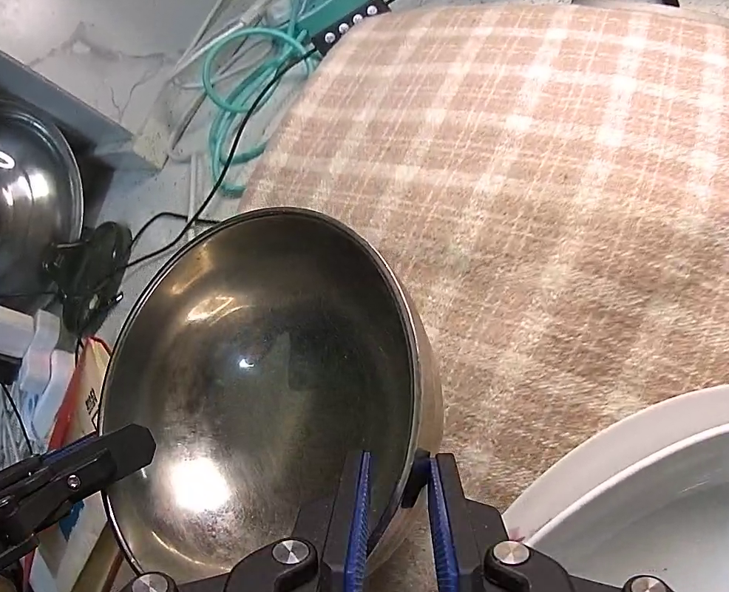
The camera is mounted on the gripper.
(1) How far away does point column 492, row 12 sit from the point where this was shot? Tell me briefly.
Solution: About 25.1 centimeters from the camera.
(2) What distance is point column 381, row 188 from the camera at? Tell me briefly.
Solution: Somewhere near 23.5 centimeters.
(3) Give me the range from the camera to point column 112, row 381. Tell me briefly.
Solution: Maybe 17.4 centimeters.
(4) Measure the straight-line distance from point column 492, row 12 to point column 287, row 483. Tell me briefly.
Solution: Around 29.8 centimeters.
